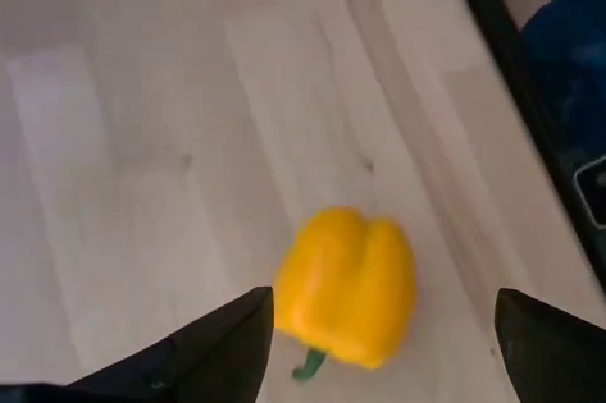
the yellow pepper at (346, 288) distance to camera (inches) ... 7.6
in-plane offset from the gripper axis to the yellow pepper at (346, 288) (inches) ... left 0.5; down 1.4
